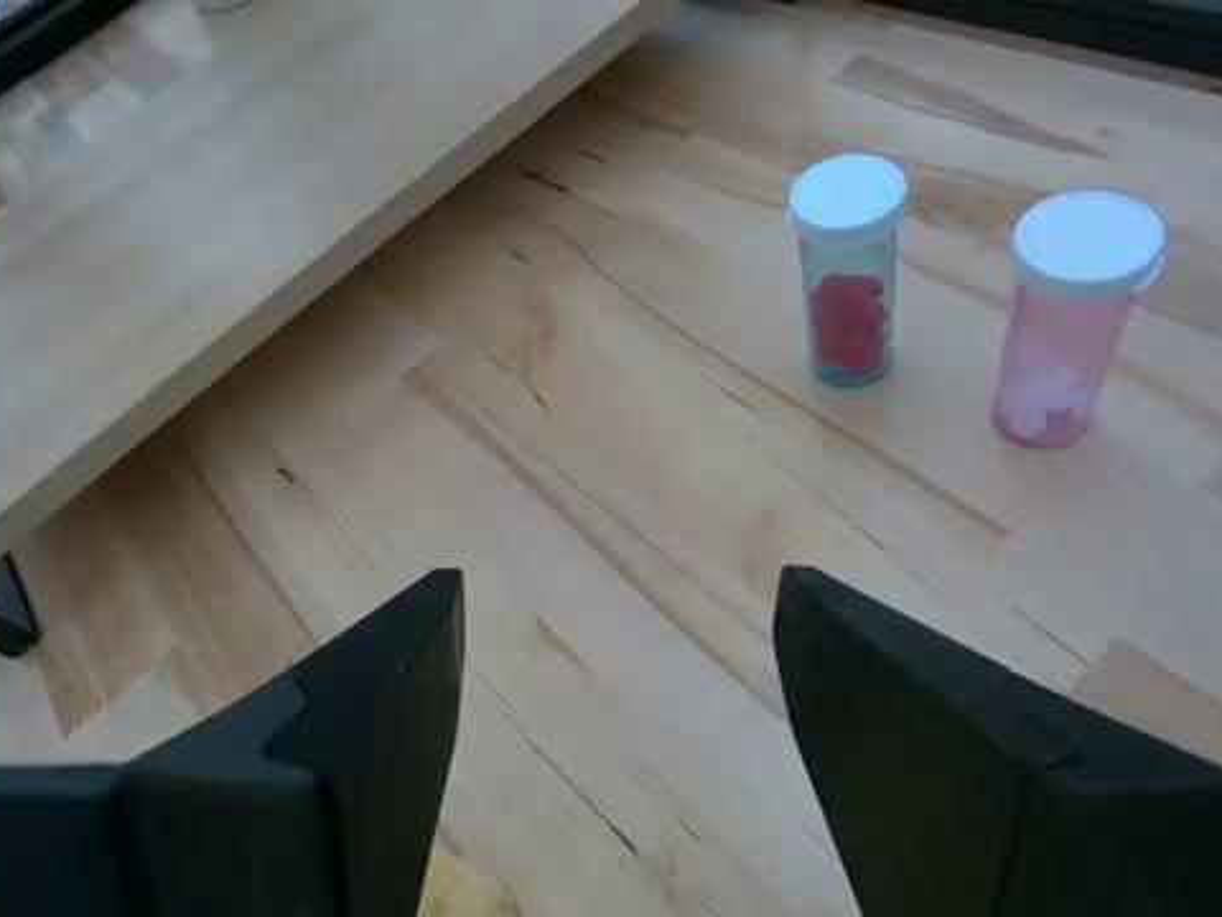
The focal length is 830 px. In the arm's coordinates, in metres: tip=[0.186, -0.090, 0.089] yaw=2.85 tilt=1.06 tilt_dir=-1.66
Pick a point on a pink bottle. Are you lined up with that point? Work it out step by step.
Pink bottle: at (1088, 240)
Spot straight below the gripper: (748, 813)
Offset right in the picture ≈ 0.093 m
Offset up in the picture ≈ 0.088 m
Picture right, in the arm's axes = (cos(yaw), sin(yaw)) = (cos(2.85), sin(2.85)) = (-0.958, 0.287)
Picture up, in the arm's axes = (-sin(yaw), cos(yaw)) = (-0.287, -0.958)
Move = offset right × picture right + offset up × picture up = 0.093 × (-0.958, 0.287) + 0.088 × (-0.287, -0.958) = (-0.114, -0.058) m
Target = tip + move = (0.186, -0.090) + (-0.114, -0.058) = (0.072, -0.148) m
Length of the move = √((-0.114)² + (-0.058)²) = 0.128 m
Lined up (within 0.02 m)? 0.128 ≥ 0.02, so no
